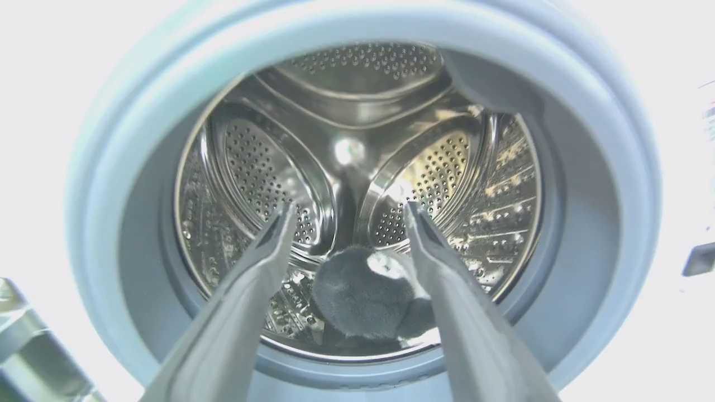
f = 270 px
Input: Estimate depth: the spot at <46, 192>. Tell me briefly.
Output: 12.8 centimetres, roughly.
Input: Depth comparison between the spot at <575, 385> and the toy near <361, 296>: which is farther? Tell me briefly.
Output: The farther one is the toy near <361, 296>.
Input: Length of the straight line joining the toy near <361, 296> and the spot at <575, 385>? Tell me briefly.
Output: Approximately 19.7 centimetres.
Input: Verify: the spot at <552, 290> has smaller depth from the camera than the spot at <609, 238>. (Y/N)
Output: N
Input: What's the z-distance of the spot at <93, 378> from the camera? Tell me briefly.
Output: I'd say 17.6 centimetres.
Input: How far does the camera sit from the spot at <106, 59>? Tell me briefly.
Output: Roughly 10.8 centimetres.
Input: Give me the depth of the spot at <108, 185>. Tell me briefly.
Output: 12.4 centimetres.
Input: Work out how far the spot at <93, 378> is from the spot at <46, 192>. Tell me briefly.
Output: Roughly 13.8 centimetres.
